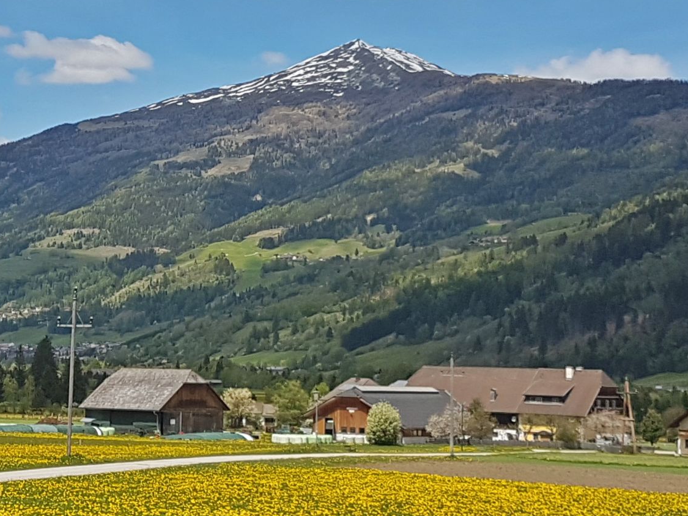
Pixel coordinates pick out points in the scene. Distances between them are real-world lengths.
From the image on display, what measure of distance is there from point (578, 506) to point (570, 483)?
17678 mm

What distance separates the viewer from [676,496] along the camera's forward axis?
59.3 m

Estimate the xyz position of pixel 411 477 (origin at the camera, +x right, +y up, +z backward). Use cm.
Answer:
(395, -1328, -6505)

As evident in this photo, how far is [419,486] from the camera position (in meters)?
57.7

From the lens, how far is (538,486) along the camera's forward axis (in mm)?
61219

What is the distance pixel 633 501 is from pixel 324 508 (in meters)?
18.9

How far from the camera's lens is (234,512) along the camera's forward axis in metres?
39.8

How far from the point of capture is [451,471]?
7684 cm

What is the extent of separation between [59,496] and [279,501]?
929 centimetres

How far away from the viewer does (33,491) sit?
1784 inches

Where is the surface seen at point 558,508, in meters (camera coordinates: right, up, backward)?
(9.27, -10.95, -47.89)

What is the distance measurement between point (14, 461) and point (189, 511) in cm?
2980

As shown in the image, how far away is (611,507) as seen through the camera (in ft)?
164

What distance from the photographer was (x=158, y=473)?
6039 cm

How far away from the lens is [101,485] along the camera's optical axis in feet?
165

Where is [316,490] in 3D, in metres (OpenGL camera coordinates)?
(-1.43, -11.29, -51.70)
